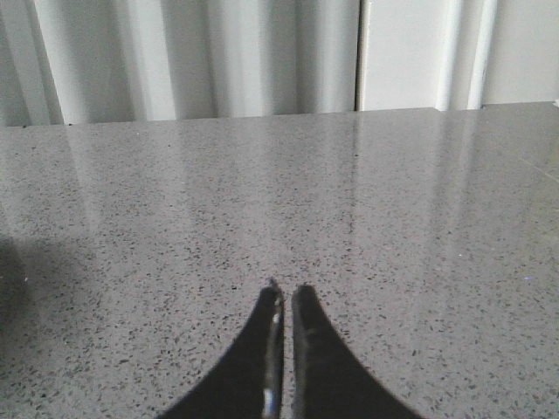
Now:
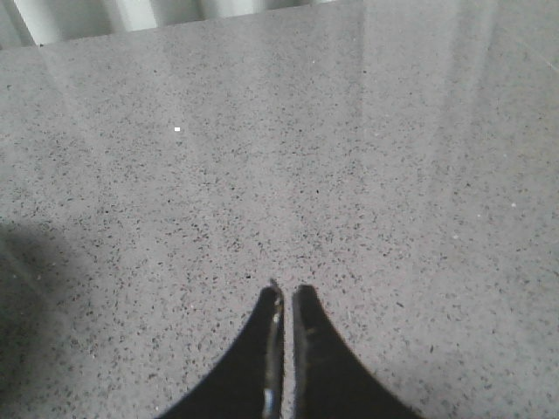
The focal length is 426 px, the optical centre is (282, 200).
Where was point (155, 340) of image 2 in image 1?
[132, 332]
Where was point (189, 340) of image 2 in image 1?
[167, 334]
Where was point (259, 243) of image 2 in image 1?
[248, 264]
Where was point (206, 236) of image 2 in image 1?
[197, 256]
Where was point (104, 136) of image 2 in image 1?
[113, 184]
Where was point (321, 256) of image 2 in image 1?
[308, 276]
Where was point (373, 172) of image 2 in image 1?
[361, 220]
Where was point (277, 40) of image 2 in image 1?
[280, 132]
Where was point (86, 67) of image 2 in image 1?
[107, 140]
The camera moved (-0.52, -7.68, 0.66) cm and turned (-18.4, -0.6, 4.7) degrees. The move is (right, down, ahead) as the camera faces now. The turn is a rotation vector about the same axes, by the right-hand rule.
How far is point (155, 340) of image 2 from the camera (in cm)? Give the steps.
Match in image 1: (132, 332)
Lens distortion: small
With the camera's turn undone = (132, 332) rotated by (18.4, 0.6, -4.7) degrees = (149, 202)
Parallax in y = 202 − 340 = -138 px
Pixels from centre = 202 − 200 = 2 px
Depth = (focal length × move down − pixels from centre × move ahead) / parallax = (426 × (-7.68) − 2 × 0.66) / (-138) = (-3271.68 − 1.32) / (-138) = -3273 / (-138) = 23.7 cm
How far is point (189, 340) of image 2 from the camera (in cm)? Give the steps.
Match in image 1: (167, 334)
Lens distortion: small
With the camera's turn undone = (167, 334) rotated by (18.4, 0.6, -4.7) degrees = (183, 201)
Parallax in y = 201 − 340 = -139 px
Pixels from centre = 201 − 200 = 1 px
Depth = (focal length × move down − pixels from centre × move ahead) / parallax = (426 × (-7.68) − 1 × 0.66) / (-139) = (-3271.68 − 0.66) / (-139) = -3272.34 / (-139) = 23.5 cm
